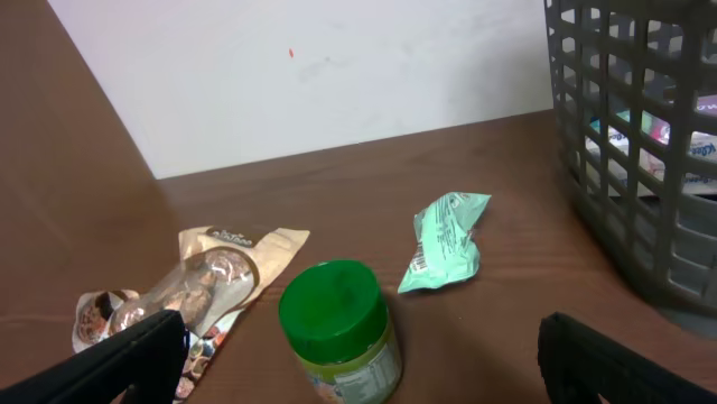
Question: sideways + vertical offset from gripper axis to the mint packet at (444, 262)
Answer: Right: 6.7 cm, down: 9.9 cm

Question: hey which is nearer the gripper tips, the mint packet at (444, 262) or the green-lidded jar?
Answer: The green-lidded jar

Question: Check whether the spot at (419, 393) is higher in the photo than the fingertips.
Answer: No

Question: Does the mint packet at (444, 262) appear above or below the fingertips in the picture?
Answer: Above

